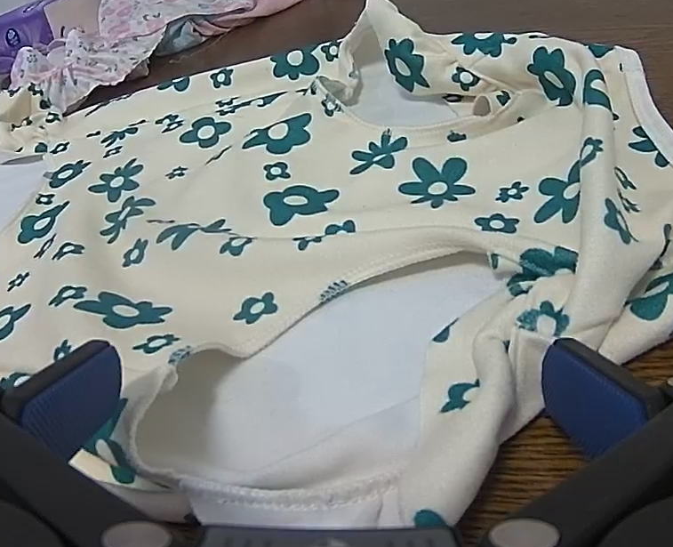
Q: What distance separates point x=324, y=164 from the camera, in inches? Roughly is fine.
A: 11
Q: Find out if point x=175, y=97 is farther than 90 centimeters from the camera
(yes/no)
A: No
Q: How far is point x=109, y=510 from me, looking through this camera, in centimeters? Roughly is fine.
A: 7
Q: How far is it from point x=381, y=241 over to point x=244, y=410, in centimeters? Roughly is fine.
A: 8
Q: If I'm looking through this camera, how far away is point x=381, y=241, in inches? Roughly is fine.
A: 9
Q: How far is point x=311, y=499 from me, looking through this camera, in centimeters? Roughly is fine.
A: 15
